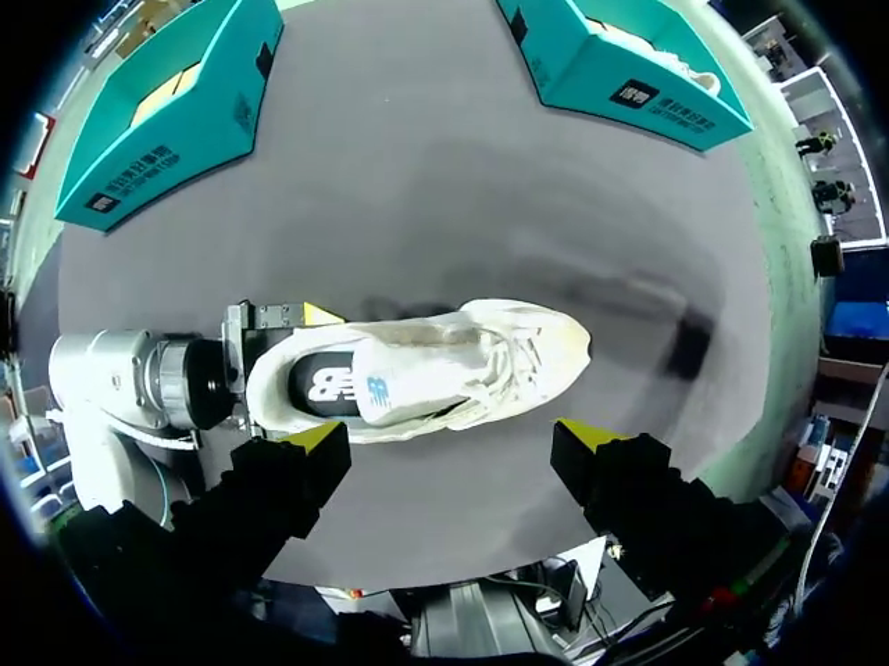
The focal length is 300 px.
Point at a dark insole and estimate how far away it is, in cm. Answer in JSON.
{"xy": [317, 382], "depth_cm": 22.8}
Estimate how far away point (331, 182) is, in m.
0.265
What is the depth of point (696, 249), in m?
0.324
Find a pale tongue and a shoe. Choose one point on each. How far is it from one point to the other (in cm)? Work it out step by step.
Pale tongue: pixel (400, 396), depth ≈ 19.8 cm
Shoe: pixel (445, 364), depth ≈ 20.3 cm
Offset across the image ≈ 3.8 cm
Depth offset = 20.3 - 19.8 = 0.5 cm
Total distance = sqrt(offset across the image^2 + depth offset^2) = sqrt(3.8^2 + 0.5^2) = 3.8 cm
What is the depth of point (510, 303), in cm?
26.7
